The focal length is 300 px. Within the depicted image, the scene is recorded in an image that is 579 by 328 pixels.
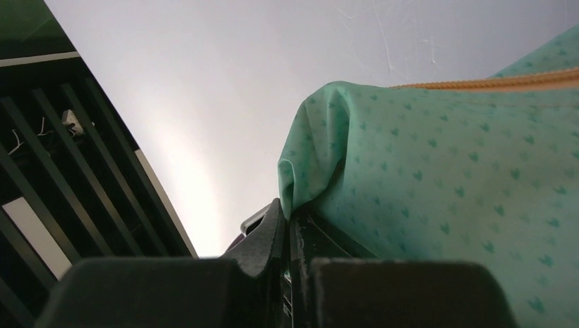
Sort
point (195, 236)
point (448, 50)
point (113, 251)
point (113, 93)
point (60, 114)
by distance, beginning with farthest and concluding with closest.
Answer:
point (113, 251)
point (60, 114)
point (195, 236)
point (113, 93)
point (448, 50)

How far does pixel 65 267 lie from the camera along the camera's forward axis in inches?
58.36

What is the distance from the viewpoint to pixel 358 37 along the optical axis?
1.645ft

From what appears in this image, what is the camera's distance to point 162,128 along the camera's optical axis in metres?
0.780

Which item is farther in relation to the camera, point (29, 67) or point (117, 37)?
point (29, 67)

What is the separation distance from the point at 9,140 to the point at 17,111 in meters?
0.139

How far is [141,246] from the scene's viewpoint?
1.871 m

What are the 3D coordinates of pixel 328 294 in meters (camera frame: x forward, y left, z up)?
(0.033, -0.004, -0.014)

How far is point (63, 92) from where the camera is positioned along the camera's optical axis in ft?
5.008

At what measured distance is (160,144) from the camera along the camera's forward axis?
0.810 metres

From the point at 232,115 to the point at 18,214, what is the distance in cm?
132.2

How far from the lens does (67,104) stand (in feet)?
5.095

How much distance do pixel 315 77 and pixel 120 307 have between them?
56.2 cm

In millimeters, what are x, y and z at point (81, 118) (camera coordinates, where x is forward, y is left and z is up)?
(1587, 1097, 240)

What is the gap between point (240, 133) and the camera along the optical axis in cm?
68.6

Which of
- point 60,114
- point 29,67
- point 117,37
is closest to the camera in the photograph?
point 117,37

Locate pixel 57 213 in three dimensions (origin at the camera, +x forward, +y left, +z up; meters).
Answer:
(1.492, 1.149, -0.244)

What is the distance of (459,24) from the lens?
440 mm

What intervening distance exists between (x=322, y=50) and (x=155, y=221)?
5.837 ft

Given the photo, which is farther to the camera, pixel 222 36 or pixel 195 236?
pixel 195 236

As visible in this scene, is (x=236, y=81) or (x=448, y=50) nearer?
(x=448, y=50)

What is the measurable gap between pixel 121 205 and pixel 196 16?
1.525 m

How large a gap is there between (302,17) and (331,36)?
61mm
